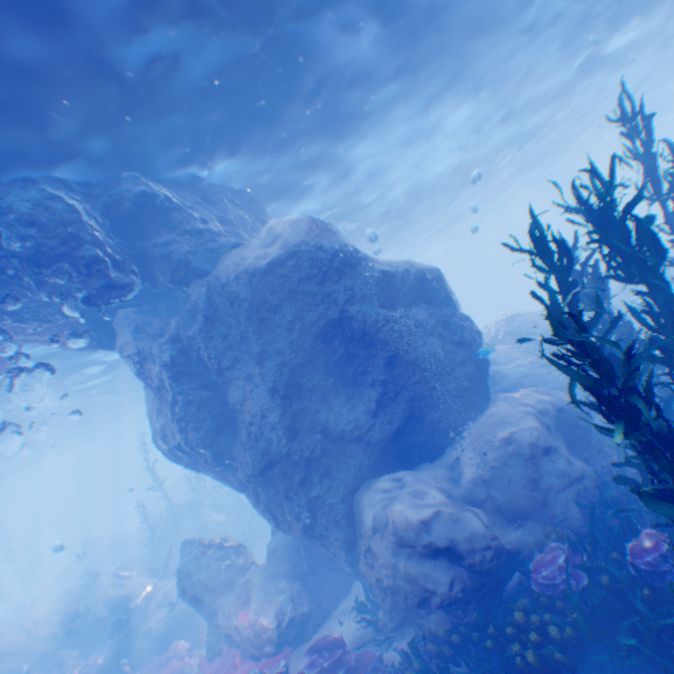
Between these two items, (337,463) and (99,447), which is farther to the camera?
(99,447)

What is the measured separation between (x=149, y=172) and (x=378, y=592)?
11.7m

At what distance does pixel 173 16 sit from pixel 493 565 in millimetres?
11383

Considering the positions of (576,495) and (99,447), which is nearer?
(576,495)

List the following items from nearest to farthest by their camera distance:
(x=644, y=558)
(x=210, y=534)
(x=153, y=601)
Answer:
(x=644, y=558)
(x=153, y=601)
(x=210, y=534)

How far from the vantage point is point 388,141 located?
16.8m

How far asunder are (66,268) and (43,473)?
6382 cm

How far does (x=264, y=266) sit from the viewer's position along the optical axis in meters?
10.5

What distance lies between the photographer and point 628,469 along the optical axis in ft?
31.7

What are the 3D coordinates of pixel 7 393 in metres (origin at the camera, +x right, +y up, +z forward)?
(-15.94, -2.82, 21.53)

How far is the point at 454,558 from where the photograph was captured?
7.94 meters

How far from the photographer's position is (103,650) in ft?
54.7

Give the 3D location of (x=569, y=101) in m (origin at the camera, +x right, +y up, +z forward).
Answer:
(12.78, 12.83, 23.84)

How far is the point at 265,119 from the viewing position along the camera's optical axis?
11704 millimetres

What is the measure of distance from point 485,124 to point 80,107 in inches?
698

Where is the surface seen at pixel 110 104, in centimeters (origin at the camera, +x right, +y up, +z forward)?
(-439, 448, 881)

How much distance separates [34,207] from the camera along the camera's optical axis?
9.06 meters

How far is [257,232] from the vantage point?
43.3ft

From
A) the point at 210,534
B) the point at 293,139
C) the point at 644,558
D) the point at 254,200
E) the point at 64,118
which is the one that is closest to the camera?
the point at 644,558

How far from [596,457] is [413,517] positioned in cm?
503

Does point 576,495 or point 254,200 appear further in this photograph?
point 254,200

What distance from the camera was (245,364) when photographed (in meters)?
10.7

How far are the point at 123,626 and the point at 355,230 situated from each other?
22.4m
